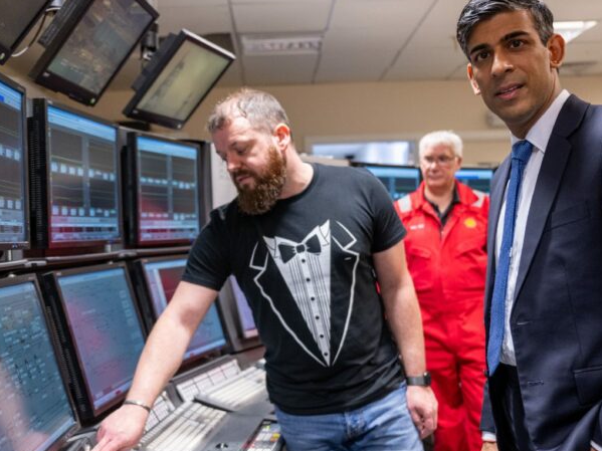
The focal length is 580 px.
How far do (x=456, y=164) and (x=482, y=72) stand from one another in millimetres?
1637

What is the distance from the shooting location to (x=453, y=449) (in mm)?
2493

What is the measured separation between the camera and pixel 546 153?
1.04 m

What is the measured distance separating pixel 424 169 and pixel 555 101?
1617 mm

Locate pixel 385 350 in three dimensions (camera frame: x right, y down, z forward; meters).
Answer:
(0.21, 0.32, 1.48)

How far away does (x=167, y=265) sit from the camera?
197 centimetres

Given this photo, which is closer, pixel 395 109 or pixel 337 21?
pixel 337 21

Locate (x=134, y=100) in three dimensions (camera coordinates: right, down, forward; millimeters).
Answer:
(-603, -450, 2066)

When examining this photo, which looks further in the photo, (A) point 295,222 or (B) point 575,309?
(A) point 295,222

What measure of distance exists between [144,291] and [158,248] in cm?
23

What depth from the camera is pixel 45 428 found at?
3.58 ft

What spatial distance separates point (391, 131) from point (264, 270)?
5.65m

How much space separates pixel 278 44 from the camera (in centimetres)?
526

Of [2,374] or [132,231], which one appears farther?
[132,231]

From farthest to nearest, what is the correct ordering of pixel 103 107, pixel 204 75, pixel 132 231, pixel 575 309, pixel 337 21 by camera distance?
pixel 103 107, pixel 337 21, pixel 204 75, pixel 132 231, pixel 575 309

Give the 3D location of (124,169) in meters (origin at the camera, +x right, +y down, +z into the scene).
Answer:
(-0.57, -0.18, 1.84)

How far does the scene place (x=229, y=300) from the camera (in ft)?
7.58

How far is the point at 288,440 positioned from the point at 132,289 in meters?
0.64

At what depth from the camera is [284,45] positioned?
5.30 meters

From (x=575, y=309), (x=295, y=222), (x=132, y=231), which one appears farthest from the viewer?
(x=132, y=231)

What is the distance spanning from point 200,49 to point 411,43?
12.1 feet

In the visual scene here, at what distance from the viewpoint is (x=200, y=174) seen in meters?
2.25

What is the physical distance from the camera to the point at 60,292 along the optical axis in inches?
52.2
